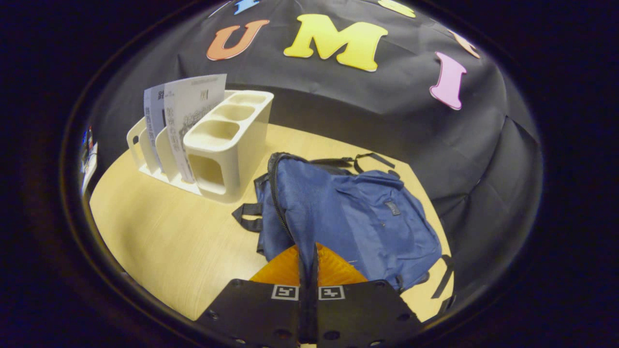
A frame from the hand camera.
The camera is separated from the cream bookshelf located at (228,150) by 20.8 cm.
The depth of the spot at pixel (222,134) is 29.0 cm.
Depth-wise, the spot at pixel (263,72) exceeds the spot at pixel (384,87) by 6.8 cm.
